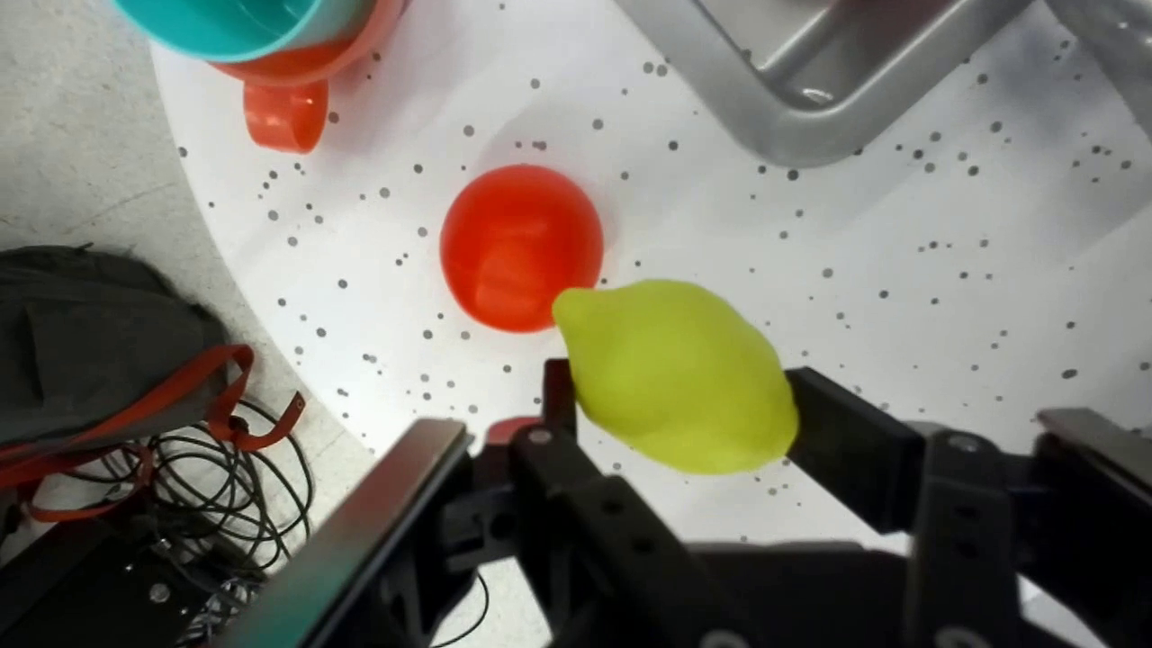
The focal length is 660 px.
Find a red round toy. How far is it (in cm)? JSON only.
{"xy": [521, 248], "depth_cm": 17.2}
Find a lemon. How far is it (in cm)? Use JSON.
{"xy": [674, 373], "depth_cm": 14.2}
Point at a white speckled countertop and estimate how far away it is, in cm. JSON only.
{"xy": [901, 298], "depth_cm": 20.8}
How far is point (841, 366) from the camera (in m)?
0.217
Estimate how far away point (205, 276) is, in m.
0.802
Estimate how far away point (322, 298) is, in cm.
21.6
